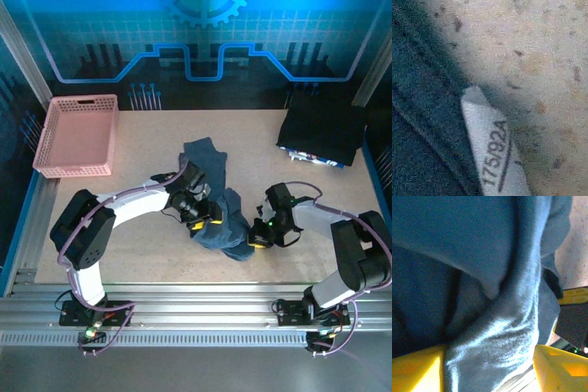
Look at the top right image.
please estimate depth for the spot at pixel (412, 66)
6.4cm
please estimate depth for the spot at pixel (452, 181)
6.4cm
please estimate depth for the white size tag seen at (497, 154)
6.5cm
